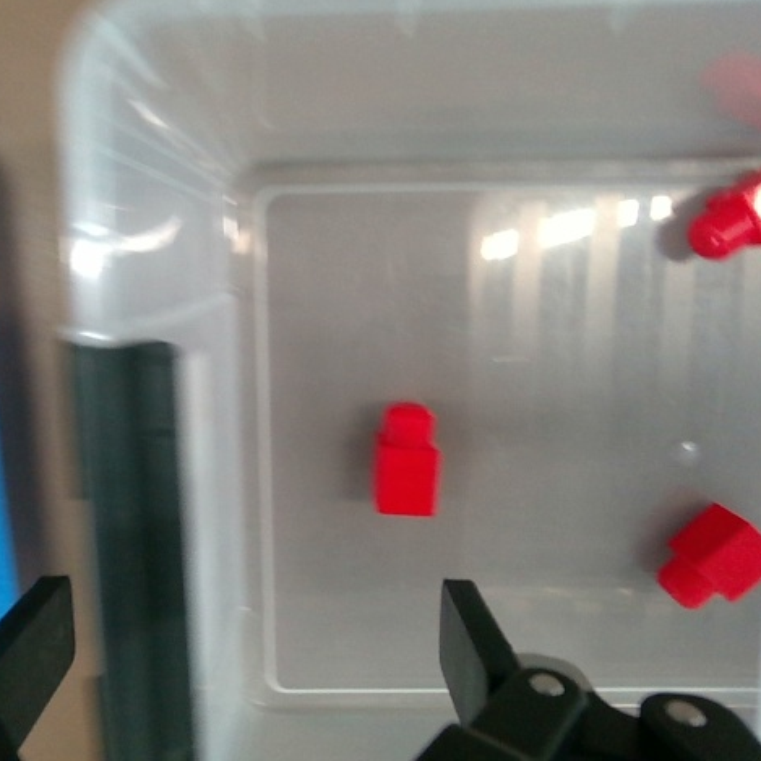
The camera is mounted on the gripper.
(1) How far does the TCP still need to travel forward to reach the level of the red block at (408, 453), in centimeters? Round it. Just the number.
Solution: 17
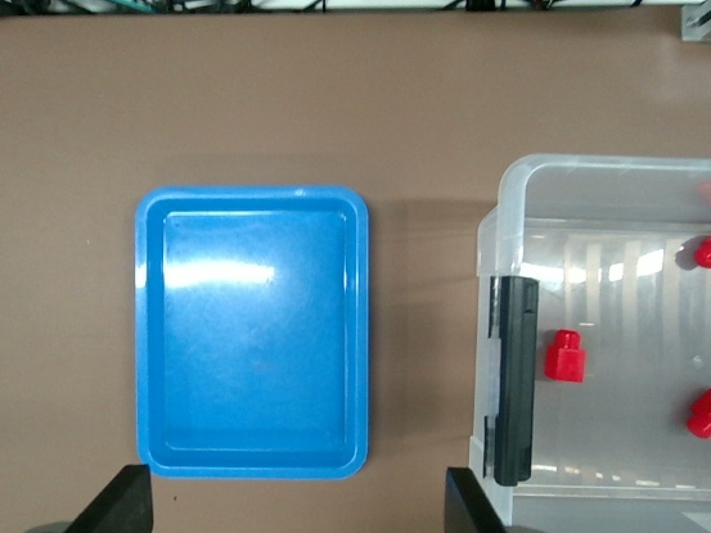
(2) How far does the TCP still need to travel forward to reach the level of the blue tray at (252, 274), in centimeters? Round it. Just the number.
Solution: 43
